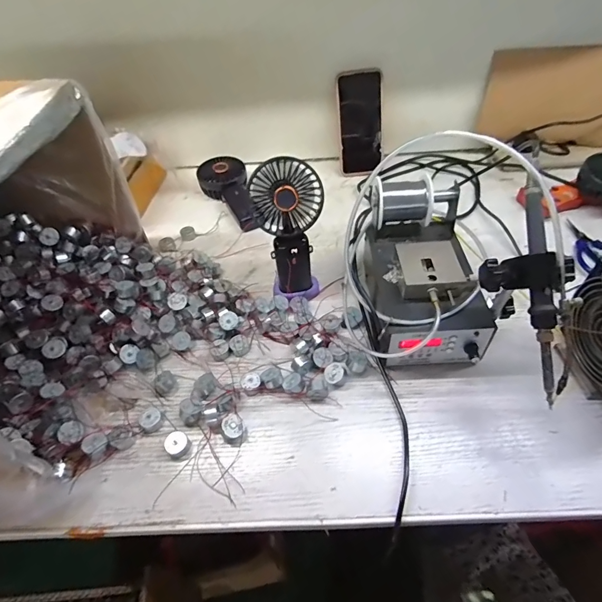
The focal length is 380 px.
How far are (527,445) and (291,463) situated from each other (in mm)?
236

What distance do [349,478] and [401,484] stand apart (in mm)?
49

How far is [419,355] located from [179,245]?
0.407m

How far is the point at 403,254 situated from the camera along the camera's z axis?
43.1 centimetres

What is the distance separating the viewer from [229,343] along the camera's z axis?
46.9 cm

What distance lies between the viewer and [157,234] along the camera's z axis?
0.632 meters

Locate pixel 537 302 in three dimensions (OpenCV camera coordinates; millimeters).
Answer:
(204, 1, 331)

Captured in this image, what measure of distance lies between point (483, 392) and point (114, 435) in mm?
398

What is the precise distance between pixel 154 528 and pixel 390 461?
230mm

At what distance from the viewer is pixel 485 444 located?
1.262 ft

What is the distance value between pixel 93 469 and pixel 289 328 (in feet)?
0.838

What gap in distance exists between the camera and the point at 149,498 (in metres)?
0.371

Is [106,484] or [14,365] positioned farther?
[14,365]

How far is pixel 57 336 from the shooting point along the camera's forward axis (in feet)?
1.505

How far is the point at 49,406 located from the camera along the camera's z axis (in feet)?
1.366

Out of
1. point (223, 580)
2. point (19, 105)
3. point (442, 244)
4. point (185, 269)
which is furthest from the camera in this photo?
point (223, 580)

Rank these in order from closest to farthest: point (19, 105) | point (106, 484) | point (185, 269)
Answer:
point (19, 105)
point (106, 484)
point (185, 269)

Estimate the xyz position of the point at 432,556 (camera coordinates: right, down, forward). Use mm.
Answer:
(205, 398, 596)

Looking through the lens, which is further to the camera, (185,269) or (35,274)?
(185,269)

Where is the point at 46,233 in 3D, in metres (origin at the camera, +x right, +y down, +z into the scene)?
(-0.340, -0.090, 0.511)

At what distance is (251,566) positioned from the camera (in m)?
0.631

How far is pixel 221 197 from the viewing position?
67.4 centimetres

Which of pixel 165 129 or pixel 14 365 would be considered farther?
pixel 165 129
